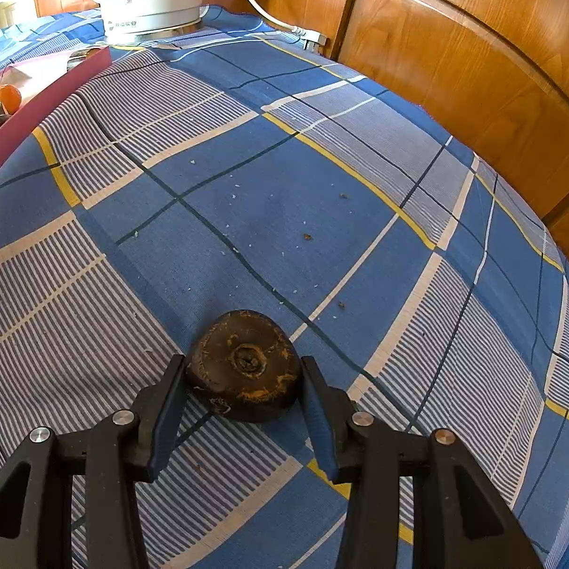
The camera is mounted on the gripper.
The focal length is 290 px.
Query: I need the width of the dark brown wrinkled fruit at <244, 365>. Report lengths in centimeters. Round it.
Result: 4 cm.
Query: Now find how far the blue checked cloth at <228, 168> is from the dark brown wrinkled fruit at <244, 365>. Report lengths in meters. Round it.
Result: 0.12 m.
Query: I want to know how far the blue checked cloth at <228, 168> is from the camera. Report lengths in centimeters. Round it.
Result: 17 cm.
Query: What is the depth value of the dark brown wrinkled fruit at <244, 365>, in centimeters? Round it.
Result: 10 cm.
